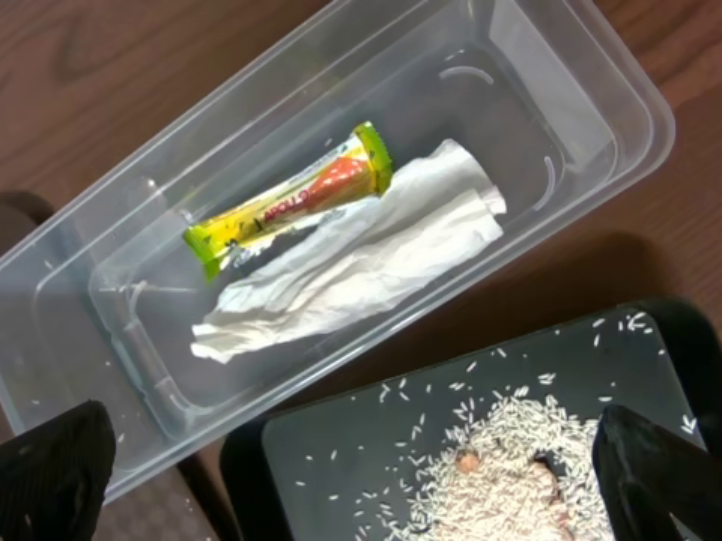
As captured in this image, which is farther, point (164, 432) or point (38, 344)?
point (164, 432)

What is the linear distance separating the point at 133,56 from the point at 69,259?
0.163 metres

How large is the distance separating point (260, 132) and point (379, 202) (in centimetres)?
9.3

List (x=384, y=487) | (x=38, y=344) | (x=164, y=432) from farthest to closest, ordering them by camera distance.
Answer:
(x=164, y=432), (x=384, y=487), (x=38, y=344)

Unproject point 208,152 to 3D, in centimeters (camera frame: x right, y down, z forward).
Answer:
(-9.8, -7.5, 30.8)

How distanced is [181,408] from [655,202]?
0.322 metres

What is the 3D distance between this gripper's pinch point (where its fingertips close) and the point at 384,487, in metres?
0.232

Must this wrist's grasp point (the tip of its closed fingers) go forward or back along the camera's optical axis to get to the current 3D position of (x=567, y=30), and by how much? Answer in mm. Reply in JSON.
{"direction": "forward", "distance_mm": 107}

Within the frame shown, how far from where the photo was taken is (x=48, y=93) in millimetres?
360

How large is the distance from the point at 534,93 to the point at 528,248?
0.087 meters

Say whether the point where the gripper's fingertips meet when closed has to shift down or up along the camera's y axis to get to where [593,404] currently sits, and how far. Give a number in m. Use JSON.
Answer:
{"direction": "down", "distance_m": 0.042}

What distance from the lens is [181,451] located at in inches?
12.87

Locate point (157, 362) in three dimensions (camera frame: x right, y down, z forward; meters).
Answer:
(-0.141, 0.064, 0.333)

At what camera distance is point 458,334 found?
300mm

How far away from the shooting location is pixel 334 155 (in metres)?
0.291

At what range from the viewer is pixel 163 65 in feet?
1.120

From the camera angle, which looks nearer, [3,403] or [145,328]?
[3,403]

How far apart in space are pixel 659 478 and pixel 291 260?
245mm

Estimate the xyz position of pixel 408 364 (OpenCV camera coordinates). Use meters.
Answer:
(0.029, 0.059, 0.306)

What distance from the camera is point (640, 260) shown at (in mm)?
282

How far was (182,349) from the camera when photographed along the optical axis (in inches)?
12.97

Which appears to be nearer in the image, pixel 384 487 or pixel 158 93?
pixel 384 487

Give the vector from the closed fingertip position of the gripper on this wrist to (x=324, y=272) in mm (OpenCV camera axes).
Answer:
(-19, -33, 198)

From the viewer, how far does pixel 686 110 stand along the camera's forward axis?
0.912 feet

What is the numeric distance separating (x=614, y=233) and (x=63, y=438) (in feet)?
0.944

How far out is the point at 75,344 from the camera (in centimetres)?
29.8

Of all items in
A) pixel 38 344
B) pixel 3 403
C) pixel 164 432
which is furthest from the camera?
pixel 164 432
